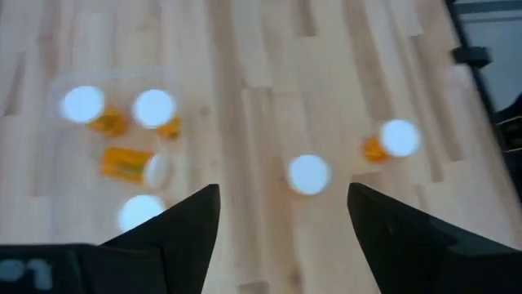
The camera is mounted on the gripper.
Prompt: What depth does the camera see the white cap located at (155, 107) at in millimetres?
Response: Approx. 301 mm.

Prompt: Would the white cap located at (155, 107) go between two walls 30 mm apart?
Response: No.

